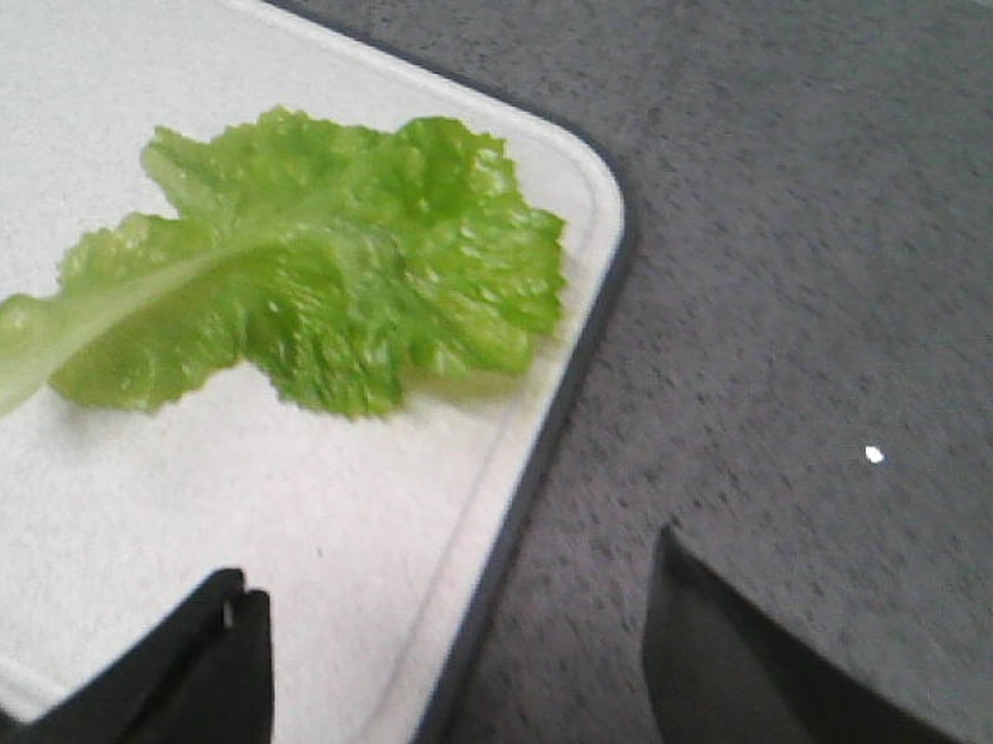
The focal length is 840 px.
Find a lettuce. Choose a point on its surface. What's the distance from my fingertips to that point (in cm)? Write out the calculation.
Where the fingertips would meet: pixel (459, 624), depth ≈ 11.7 cm
Lettuce: pixel (306, 282), depth ≈ 23.4 cm
Ahead = object depth - fingertip depth = 23.4 - 11.7 = 11.7 cm
Right of the fingertips ≈ -3.9 cm
Down from the fingertips ≈ -6.2 cm
Total distance = √(ahead² + right² + down²) = √(11.7² + (-3.9)² + (-6.2)²) = 13.8 cm
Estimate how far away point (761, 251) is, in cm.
30.1
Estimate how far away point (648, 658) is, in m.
0.12
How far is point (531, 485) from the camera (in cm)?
23.5
